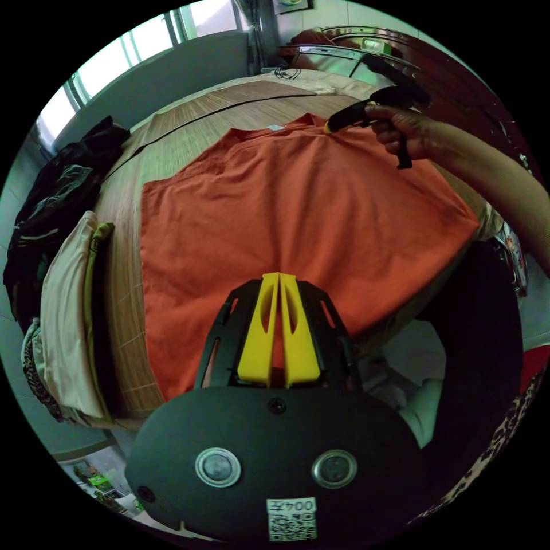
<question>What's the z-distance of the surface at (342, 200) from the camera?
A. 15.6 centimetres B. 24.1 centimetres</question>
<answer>B. 24.1 centimetres</answer>
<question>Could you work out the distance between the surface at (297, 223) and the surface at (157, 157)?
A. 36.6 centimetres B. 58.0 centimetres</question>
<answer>B. 58.0 centimetres</answer>
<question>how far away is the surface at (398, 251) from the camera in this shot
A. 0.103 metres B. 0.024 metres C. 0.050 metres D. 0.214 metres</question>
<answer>D. 0.214 metres</answer>
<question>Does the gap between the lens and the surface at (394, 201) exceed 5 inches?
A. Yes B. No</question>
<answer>A. Yes</answer>
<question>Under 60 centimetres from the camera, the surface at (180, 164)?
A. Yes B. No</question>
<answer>A. Yes</answer>
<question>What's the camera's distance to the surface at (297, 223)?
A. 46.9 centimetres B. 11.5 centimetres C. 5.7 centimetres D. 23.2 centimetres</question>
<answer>D. 23.2 centimetres</answer>
